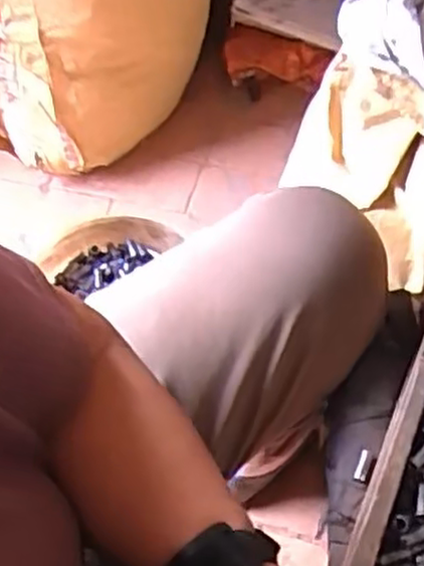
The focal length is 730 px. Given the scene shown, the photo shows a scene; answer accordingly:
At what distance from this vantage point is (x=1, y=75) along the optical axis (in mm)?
999

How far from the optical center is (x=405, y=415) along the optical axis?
1.720 ft

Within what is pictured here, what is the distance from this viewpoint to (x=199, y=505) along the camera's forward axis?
36.8cm

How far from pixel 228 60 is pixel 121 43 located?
311 millimetres

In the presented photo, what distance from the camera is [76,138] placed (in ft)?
3.529

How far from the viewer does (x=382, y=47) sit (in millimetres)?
695

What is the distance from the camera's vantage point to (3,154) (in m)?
1.135

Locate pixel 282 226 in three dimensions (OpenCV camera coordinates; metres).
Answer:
(0.052, -0.040, 0.532)

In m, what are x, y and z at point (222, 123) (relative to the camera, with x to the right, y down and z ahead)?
(0.019, -0.262, 1.231)

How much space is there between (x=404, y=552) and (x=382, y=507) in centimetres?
4.1

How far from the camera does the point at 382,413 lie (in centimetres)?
57.9

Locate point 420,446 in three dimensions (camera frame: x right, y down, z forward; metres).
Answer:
(0.150, 0.118, 0.514)

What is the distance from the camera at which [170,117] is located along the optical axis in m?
1.241

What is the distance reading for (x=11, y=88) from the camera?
3.340 ft

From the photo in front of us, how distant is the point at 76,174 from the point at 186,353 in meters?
0.679

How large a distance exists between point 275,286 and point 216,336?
2.20 inches
